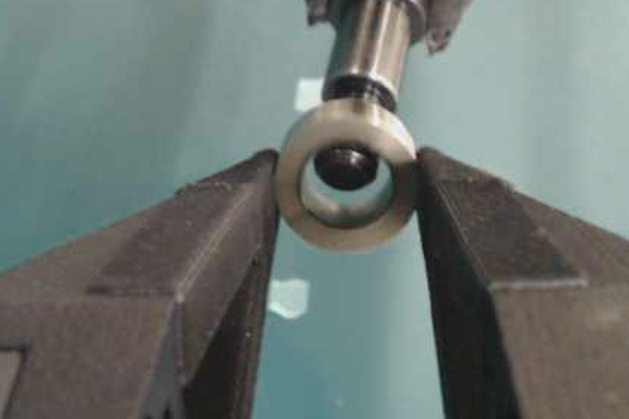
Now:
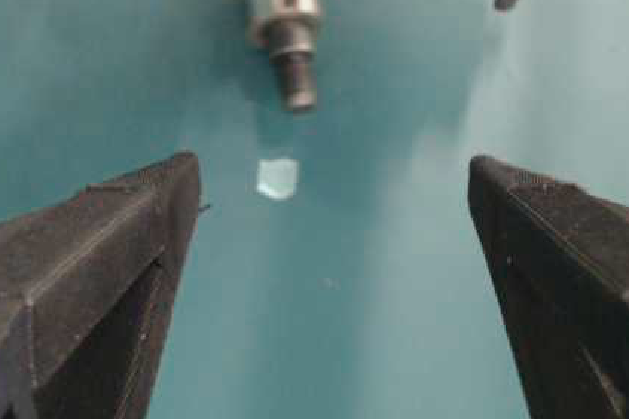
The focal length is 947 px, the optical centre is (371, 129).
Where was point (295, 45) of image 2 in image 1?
moved
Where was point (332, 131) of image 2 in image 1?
hidden
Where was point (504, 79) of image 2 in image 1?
hidden
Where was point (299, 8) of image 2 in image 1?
moved
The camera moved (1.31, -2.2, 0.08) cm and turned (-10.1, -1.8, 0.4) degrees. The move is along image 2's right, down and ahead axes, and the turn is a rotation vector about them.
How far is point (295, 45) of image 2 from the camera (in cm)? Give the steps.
Same point in image 1: it moved, so can't triangulate
Depth by eye ≈ 27.4 cm
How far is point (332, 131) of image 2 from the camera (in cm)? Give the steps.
Same point in image 1: hidden, so can't triangulate
Depth by eye ≈ 27.9 cm
